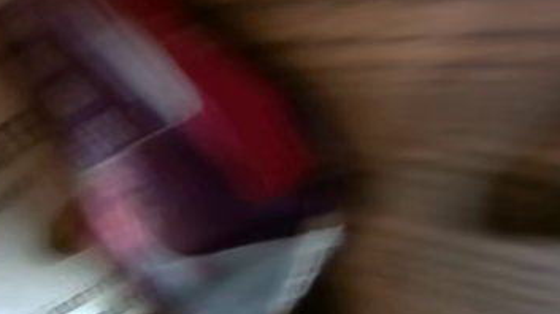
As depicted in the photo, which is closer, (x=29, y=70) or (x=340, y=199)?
(x=29, y=70)

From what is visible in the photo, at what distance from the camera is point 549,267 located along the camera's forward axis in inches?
3.85

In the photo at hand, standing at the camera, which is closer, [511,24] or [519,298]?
[511,24]

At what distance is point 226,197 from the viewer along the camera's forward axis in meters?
0.09

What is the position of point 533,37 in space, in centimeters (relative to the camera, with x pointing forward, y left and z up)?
(8.1, -3.9, 1.8)

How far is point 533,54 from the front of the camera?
0.08 metres

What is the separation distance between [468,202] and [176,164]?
5.7cm

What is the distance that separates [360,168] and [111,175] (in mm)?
54

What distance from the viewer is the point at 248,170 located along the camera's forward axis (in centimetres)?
9.7

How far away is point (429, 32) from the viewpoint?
91 millimetres

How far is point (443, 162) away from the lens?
101mm

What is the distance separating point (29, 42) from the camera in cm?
9.2

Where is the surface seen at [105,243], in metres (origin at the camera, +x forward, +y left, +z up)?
(0.090, 0.031, -0.015)

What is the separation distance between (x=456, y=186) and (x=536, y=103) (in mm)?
23

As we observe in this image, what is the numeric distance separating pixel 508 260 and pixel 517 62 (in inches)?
1.59

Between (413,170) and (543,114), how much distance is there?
28 millimetres

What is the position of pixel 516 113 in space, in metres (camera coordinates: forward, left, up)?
(0.088, -0.039, 0.007)

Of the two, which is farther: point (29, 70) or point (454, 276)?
point (454, 276)

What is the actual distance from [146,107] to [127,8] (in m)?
0.03

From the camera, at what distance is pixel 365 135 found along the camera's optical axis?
11.0 cm

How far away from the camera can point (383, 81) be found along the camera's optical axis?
0.10m
